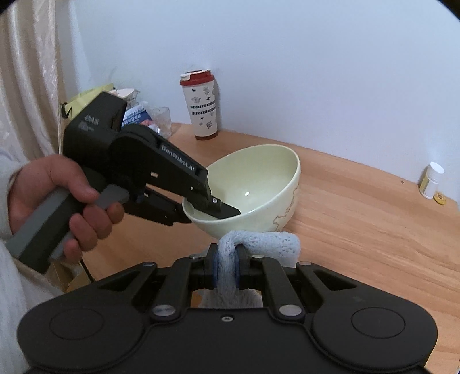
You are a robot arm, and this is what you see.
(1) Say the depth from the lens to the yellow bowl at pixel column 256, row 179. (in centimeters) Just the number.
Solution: 24.1
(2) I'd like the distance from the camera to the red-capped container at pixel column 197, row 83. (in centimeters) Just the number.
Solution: 45.1
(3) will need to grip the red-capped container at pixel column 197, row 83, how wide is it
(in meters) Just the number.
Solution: 0.072
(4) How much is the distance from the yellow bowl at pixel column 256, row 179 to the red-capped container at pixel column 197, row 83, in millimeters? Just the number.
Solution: 341
